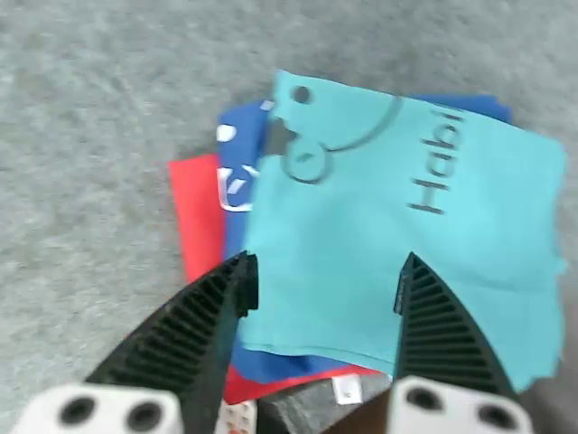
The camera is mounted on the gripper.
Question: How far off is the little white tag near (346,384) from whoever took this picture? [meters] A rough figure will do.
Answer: Maybe 0.25m.

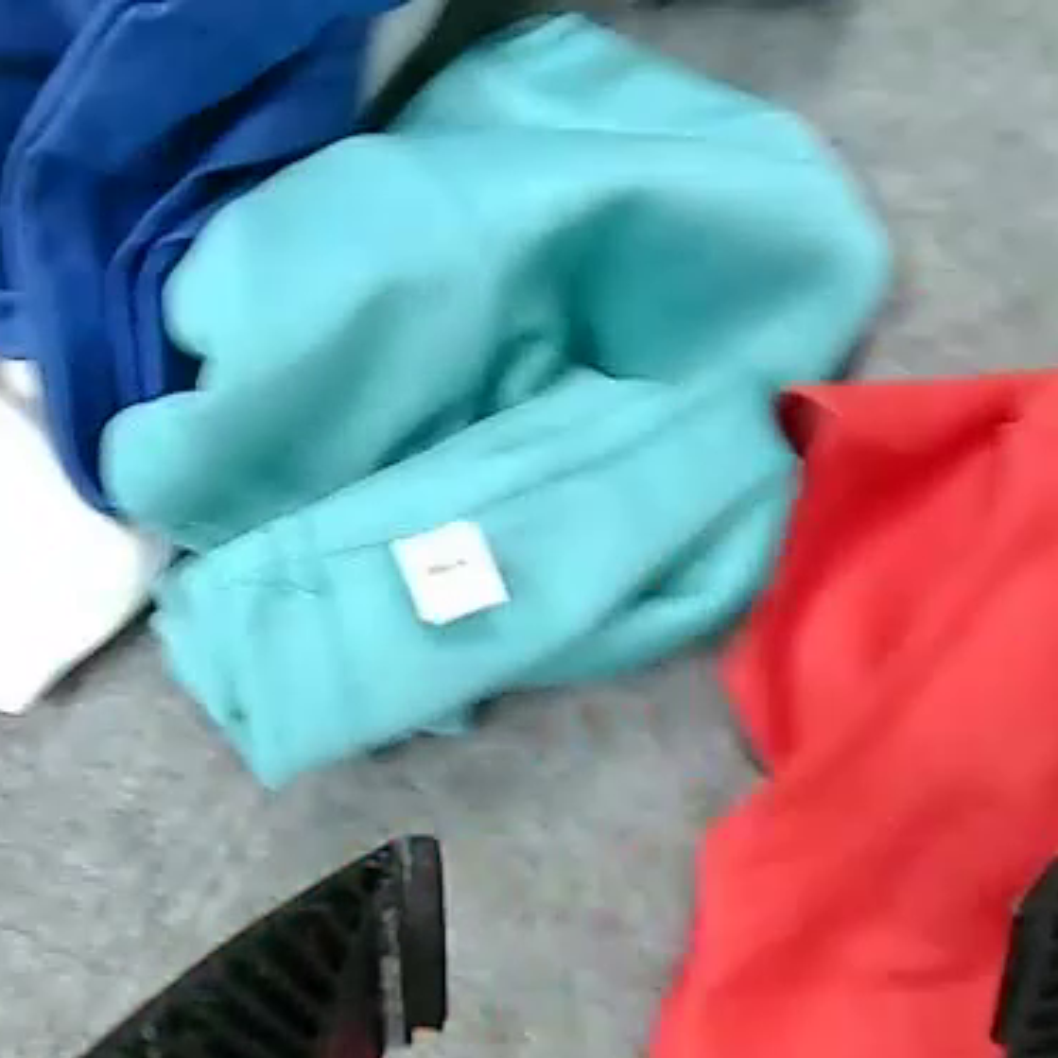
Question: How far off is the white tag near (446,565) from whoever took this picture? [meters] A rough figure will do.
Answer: Maybe 0.26m.

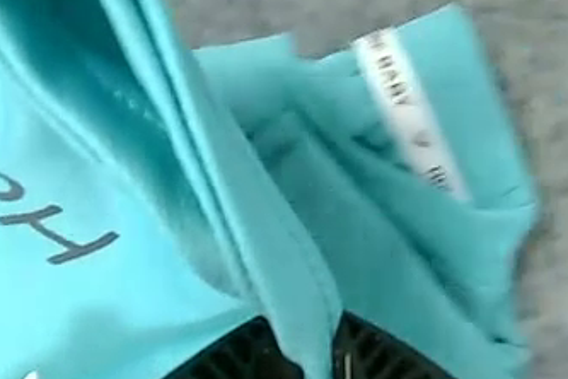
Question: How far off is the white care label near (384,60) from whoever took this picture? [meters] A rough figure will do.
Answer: Maybe 0.22m.

